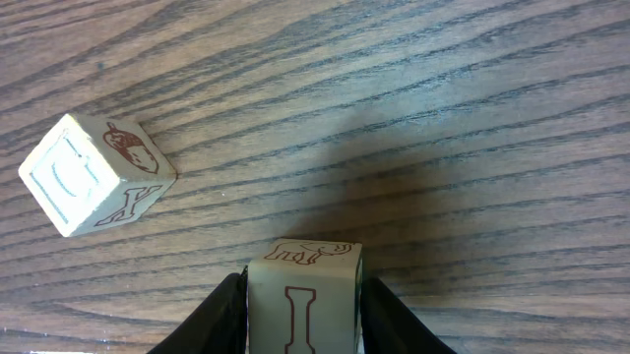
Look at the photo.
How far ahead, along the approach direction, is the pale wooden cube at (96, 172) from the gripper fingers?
18 mm
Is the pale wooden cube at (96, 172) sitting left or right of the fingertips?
Left
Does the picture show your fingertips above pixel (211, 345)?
Yes
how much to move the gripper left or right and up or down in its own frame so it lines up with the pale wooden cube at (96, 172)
67 mm to the left, then 31 mm up
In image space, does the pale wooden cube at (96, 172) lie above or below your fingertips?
Above
